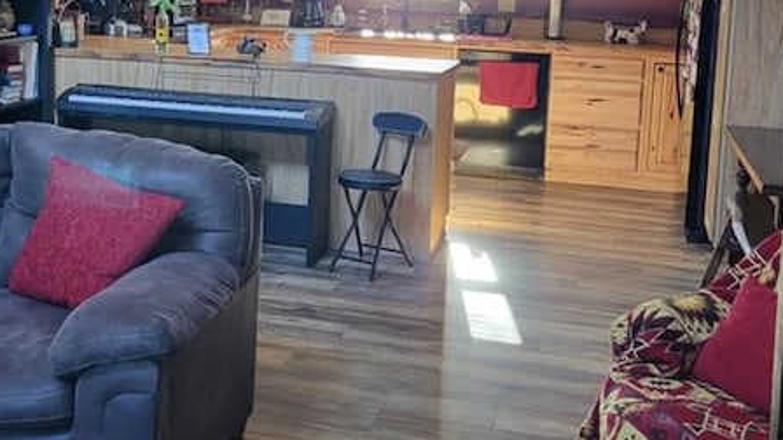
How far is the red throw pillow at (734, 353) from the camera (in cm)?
265.0
